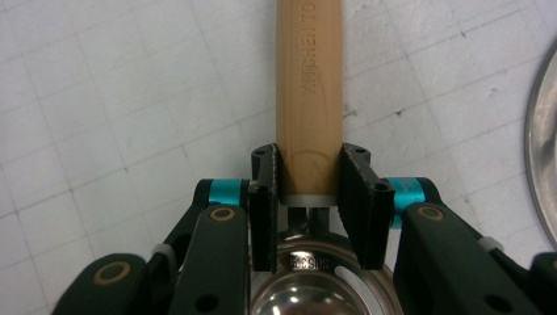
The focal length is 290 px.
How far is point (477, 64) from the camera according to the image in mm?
109

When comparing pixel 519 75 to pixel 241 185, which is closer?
pixel 241 185

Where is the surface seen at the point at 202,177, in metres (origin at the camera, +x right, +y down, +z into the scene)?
(-0.029, 0.008, 0.110)

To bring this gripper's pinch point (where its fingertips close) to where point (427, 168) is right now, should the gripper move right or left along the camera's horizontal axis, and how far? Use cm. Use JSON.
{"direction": "right", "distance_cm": 4.8}

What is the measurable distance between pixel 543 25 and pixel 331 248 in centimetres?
11.8

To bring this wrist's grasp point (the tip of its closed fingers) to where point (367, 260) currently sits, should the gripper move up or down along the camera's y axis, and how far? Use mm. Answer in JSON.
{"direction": "down", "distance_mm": 19}

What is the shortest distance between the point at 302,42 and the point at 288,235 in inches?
2.32

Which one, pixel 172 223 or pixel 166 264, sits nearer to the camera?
pixel 166 264

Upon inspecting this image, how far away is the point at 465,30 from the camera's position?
0.110m

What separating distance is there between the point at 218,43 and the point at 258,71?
1.9cm

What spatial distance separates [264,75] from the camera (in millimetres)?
112

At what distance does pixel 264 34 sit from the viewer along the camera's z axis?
11.3 centimetres

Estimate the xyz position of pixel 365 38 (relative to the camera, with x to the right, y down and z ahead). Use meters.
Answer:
(0.034, -0.046, 0.111)

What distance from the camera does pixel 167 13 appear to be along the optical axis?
114 millimetres

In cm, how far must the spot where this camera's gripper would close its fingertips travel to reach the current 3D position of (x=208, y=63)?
5.7

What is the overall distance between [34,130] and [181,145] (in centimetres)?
6.0

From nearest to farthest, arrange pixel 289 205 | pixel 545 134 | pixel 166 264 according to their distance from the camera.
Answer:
pixel 166 264 < pixel 289 205 < pixel 545 134

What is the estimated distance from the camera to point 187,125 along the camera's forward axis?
112 mm

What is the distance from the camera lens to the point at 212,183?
0.075 m

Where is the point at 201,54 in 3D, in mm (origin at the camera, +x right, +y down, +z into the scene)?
(-30, -41, 113)

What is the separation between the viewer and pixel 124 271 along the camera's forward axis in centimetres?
5.0

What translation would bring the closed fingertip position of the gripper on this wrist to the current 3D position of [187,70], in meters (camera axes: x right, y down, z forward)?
(-0.045, -0.041, 0.001)

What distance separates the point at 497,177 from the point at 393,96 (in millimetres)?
49

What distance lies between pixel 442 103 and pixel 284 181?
0.234ft

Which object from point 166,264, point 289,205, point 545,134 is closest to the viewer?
point 166,264

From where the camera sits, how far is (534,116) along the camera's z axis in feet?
0.350

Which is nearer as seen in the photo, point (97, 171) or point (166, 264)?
point (166, 264)
